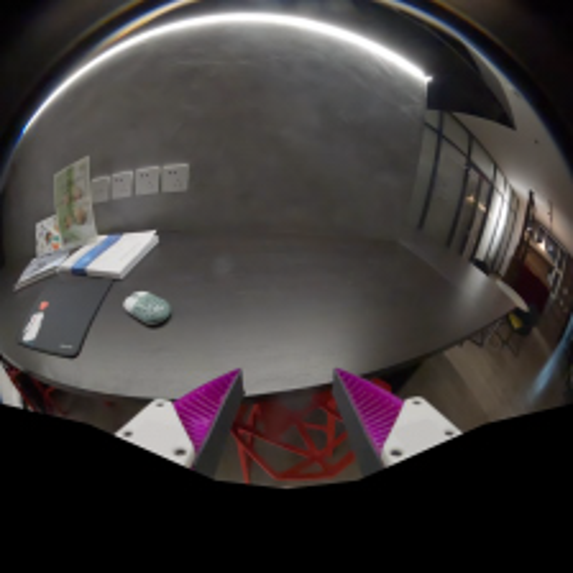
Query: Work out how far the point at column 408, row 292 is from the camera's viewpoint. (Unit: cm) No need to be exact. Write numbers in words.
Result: fifty-five centimetres
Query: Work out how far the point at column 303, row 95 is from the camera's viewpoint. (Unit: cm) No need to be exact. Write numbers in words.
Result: fifty-four centimetres
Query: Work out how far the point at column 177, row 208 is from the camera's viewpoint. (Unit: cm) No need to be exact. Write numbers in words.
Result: sixty-five centimetres
